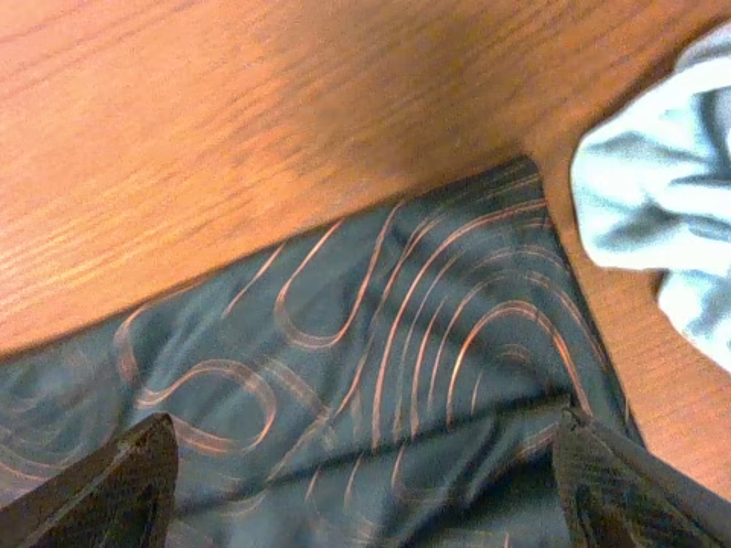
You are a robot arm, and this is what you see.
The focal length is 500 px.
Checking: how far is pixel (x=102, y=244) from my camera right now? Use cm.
~26.1 centimeters
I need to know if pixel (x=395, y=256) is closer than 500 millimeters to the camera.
yes
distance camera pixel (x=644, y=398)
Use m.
~0.206 meters
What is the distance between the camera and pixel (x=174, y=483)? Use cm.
~9.7 centimeters
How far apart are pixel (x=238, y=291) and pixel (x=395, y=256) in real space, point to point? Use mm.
~80 millimeters
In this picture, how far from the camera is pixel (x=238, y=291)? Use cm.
~24.4 centimeters
